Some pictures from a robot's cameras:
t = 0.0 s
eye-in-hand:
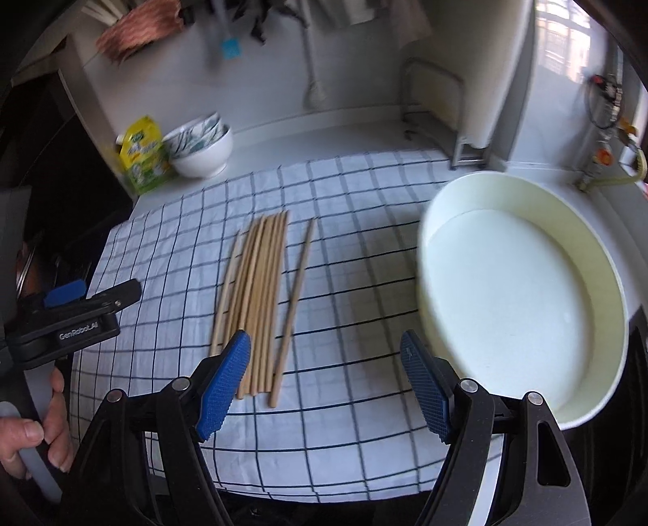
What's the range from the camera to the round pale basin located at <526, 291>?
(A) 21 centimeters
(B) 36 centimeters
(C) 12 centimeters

A

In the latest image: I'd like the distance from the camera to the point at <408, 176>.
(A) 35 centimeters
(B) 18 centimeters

A

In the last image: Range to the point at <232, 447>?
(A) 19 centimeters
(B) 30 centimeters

A

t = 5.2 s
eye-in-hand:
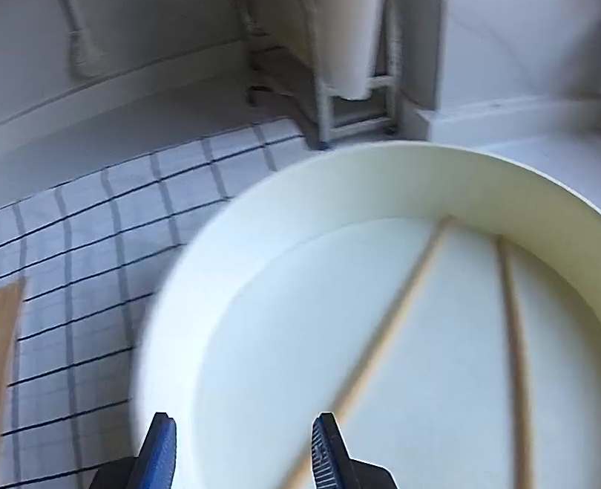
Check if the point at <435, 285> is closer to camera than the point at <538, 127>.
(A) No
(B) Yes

B

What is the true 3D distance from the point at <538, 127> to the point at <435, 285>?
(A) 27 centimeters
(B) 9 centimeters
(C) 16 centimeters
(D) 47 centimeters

A

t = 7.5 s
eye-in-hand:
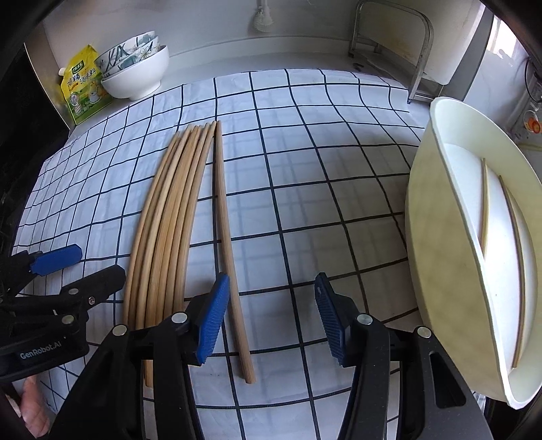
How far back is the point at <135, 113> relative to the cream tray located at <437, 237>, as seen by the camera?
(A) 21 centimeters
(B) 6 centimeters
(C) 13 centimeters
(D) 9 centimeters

C

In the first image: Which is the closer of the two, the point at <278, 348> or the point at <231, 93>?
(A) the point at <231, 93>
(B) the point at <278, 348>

B

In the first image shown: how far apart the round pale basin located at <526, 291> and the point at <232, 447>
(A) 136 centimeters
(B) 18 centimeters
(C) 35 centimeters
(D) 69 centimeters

C

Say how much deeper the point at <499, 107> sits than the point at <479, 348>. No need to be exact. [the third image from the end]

3 centimeters

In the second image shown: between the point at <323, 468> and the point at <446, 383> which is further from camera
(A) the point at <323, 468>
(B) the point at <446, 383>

B

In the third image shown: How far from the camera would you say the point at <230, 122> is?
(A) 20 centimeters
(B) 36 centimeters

A

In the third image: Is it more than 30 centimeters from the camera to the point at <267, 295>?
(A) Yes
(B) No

B

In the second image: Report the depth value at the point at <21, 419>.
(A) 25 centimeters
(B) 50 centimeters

A

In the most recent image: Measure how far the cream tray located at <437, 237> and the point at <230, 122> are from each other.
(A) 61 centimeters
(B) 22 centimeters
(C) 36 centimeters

B

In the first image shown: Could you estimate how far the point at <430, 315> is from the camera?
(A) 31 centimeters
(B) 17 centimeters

B

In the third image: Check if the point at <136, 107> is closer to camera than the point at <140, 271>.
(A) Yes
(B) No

B

